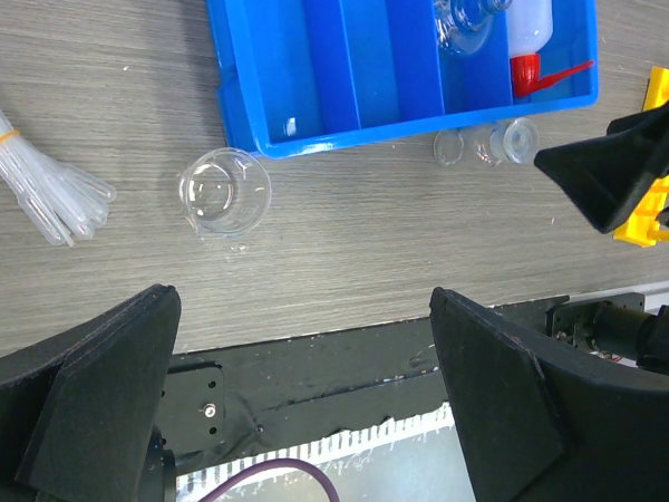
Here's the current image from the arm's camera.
If you ran np.fliplr on the photo, which side would the white squeeze bottle seen at column 529, row 17 appear on, left or right?
A: left
B: right
Answer:
A
If this photo were flipped top to bottom, which half would the red nozzle seen at column 529, row 83 appear in, right or left?
A: left
B: right
Answer:
B
